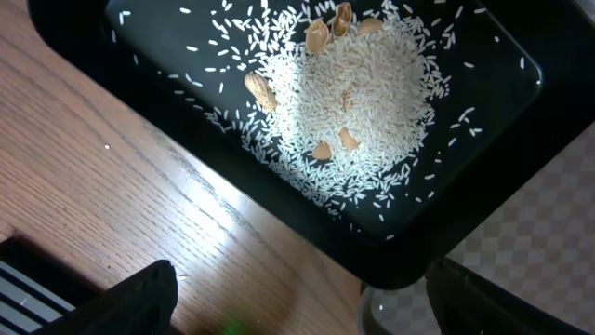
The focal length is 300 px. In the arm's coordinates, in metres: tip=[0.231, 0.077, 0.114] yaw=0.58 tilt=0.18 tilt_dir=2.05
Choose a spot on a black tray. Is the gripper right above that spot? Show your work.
Black tray: at (502, 140)
Going straight down, the gripper lands at: (295, 168)
Error right in the picture ≈ 0.141 m
Error up in the picture ≈ 0.021 m
Picture right, in the arm's axes = (cos(yaw), sin(yaw)) = (cos(0.58), sin(0.58)) = (0.836, 0.548)
Picture up, in the arm's axes = (-sin(yaw), cos(yaw)) = (-0.548, 0.836)
Move = error right × picture right + error up × picture up = 0.141 × (0.836, 0.548) + 0.021 × (-0.548, 0.836) = (0.106, 0.095) m
Target = tip + move = (0.231, 0.077) + (0.106, 0.095) = (0.337, 0.172) m
Length of the move = √(0.106² + 0.095²) = 0.142 m
Lined up (within 0.02 m)? 0.142 ≥ 0.02, so no
